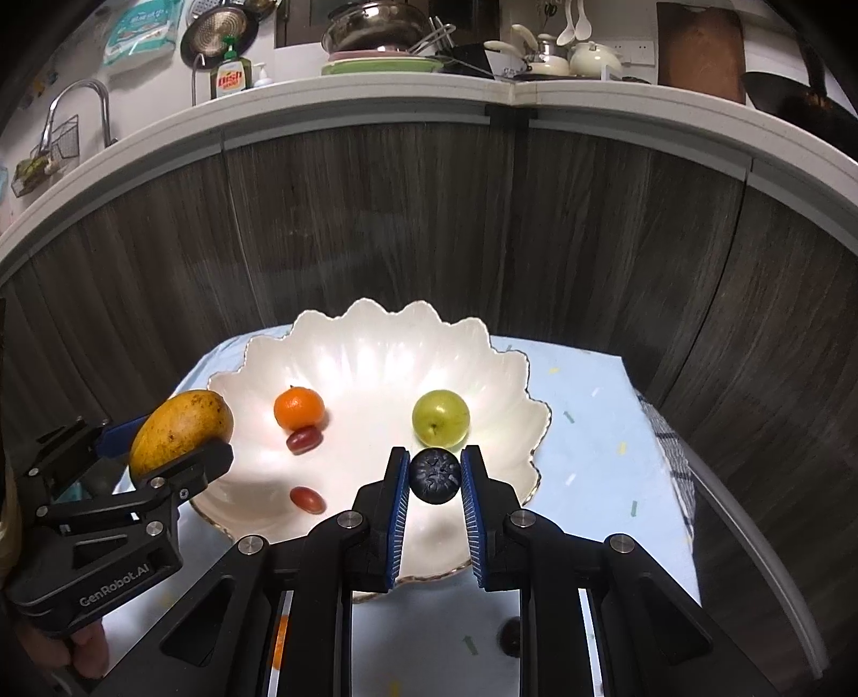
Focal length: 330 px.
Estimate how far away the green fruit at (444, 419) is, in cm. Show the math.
Actual size ≈ 4.7 cm
Endpoints: (411, 413), (470, 425)
Size in pixels = √((470 − 411)² + (425 − 413)²) = 60 px
Distance from the camera = focal length × actual size ÷ size in pixels = 330 × 4.7 ÷ 60 = 25.9 cm
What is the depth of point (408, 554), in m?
0.20
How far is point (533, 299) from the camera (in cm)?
55.2
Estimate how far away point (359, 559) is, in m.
0.06
